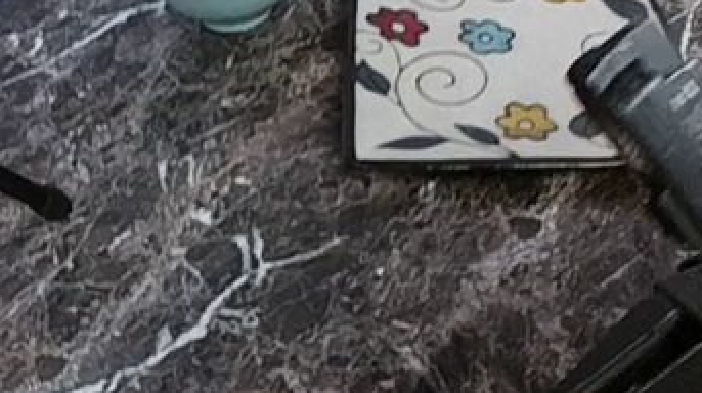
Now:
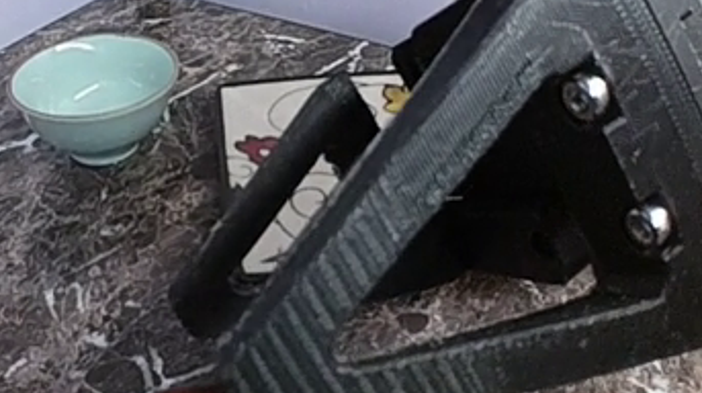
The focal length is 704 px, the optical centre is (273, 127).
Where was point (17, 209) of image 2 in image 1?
[141, 76]
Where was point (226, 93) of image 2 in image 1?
out of view
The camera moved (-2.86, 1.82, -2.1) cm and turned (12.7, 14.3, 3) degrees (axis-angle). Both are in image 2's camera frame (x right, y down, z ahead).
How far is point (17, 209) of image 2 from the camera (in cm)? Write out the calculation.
In image 1: (141, 76)
Lens distortion: too large to triangulate
Depth ≈ 44.7 cm
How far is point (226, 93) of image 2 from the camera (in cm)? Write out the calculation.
In image 1: out of view, so can't triangulate
Depth ≈ 53.1 cm
